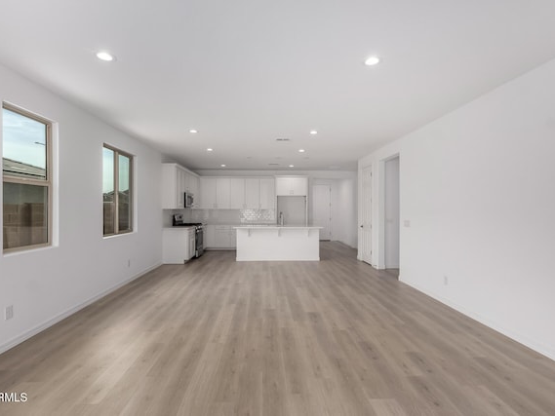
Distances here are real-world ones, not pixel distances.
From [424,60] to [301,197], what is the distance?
24.9 feet

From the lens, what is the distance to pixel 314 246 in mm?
7329

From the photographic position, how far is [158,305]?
12.7 feet

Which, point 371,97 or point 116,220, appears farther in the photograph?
point 116,220

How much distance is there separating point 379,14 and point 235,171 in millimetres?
7848

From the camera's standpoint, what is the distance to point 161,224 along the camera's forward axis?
6.74 meters

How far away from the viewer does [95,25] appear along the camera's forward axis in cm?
202

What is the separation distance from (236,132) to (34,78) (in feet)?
8.95

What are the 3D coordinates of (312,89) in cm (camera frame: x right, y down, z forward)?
(39, -132, 313)

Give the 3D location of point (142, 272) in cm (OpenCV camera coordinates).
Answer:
(-275, 131, 565)

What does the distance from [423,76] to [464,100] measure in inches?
42.3

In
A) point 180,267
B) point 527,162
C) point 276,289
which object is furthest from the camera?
point 180,267

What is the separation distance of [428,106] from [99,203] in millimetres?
4842

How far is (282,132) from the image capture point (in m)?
4.84

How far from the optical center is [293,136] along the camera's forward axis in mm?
5158

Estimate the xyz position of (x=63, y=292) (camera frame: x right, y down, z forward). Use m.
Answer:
(-2.62, 1.04, 3.37)

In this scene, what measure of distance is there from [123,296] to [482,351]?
4.56 metres

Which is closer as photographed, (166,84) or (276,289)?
(166,84)

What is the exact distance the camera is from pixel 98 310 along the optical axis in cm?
365

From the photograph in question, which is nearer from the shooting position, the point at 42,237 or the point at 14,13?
the point at 14,13

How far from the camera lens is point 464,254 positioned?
3661 mm

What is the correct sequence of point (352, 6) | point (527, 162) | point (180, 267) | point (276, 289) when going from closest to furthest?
1. point (352, 6)
2. point (527, 162)
3. point (276, 289)
4. point (180, 267)

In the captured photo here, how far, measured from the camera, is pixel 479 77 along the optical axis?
288 cm
